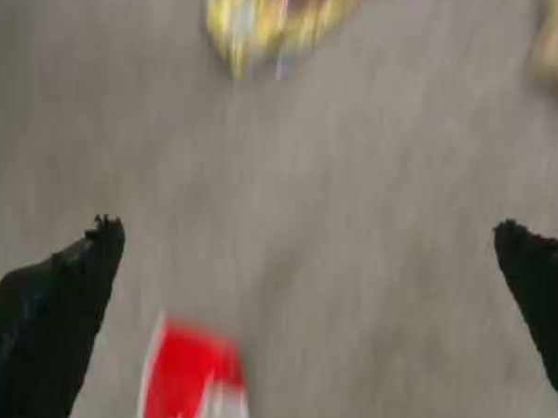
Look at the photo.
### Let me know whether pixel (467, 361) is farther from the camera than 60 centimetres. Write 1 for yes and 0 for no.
0

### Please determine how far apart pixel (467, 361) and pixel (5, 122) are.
39.2 centimetres

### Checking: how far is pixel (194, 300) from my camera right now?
32.9 centimetres

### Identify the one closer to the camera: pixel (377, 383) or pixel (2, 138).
Pixel (377, 383)

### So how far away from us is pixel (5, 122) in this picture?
38.2 centimetres

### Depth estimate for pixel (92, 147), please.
37.2 centimetres

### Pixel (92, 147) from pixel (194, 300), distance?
13.4 centimetres

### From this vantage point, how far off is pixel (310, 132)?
36.9 centimetres

